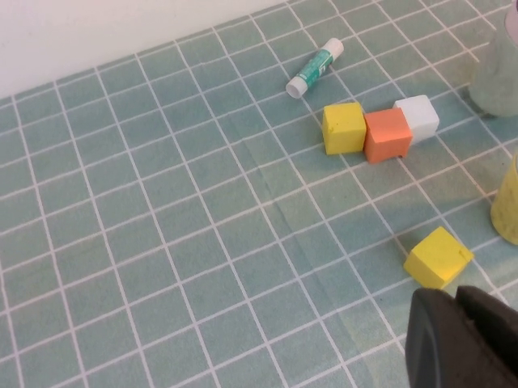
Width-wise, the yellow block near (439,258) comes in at 4.7 centimeters.
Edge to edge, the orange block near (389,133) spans 4.0 centimeters.
